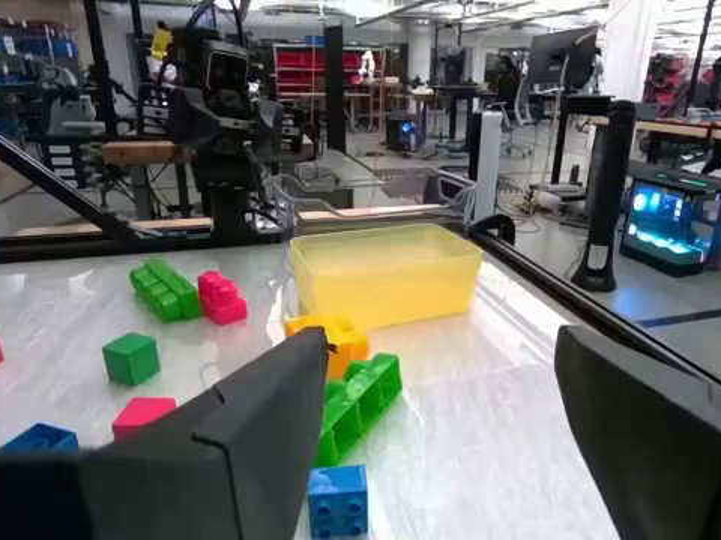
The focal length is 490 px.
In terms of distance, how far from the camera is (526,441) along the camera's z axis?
335 mm

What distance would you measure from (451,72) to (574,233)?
73.14 inches

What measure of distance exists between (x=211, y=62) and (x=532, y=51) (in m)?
3.964

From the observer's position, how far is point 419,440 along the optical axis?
0.340 metres

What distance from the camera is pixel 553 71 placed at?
3695mm

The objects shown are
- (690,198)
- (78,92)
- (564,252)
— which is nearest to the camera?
(78,92)

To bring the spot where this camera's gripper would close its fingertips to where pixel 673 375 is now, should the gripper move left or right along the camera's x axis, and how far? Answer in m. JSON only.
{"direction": "right", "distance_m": 0.034}

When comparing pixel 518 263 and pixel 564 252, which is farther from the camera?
pixel 564 252

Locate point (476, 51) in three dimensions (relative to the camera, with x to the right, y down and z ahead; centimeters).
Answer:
(104.3, -195.2, 430.5)

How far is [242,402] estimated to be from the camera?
2.81 inches

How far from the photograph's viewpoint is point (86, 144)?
195.3 centimetres

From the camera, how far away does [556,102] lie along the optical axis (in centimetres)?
383.9

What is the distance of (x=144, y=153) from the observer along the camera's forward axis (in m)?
1.841

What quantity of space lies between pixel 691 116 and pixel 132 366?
3.846 meters

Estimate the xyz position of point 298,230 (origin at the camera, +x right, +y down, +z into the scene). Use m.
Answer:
(-0.096, -0.062, 0.773)

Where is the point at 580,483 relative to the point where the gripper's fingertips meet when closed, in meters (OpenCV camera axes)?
(0.121, 0.116, 0.190)

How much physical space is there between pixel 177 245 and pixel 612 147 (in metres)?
2.285

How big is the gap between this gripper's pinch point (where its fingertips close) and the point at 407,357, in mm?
338

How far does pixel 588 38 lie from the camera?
3.472m

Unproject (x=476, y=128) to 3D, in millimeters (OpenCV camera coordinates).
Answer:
(636, -773, 2633)

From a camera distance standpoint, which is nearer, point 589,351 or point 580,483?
point 589,351

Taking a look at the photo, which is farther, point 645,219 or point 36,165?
point 645,219

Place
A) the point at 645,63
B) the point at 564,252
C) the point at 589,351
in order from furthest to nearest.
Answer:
the point at 645,63
the point at 564,252
the point at 589,351

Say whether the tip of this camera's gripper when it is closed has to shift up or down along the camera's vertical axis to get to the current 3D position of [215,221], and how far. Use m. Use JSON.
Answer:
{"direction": "up", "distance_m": 0.090}

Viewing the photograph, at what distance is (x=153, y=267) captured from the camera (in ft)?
1.932

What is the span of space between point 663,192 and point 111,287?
3.052 metres

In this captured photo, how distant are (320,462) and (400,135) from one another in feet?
14.395
